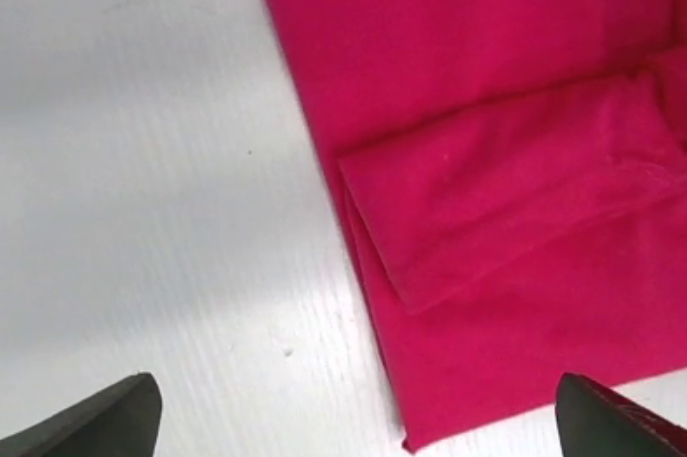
To place the pink cloth seen at column 580, row 92 at the sleeve seen at column 456, row 195, which direction across the image would it travel, left or right?
1: right 2: left
Answer: 2
which way does the sleeve seen at column 456, row 195 move in the image to get to the pink cloth seen at column 580, row 92, up or down?
1: down 2: up
Answer: 2
i'm wondering: would 5 cm forward leave the fingertips short of the sleeve seen at column 456, row 195?
1: Yes 2: No
Answer: 1
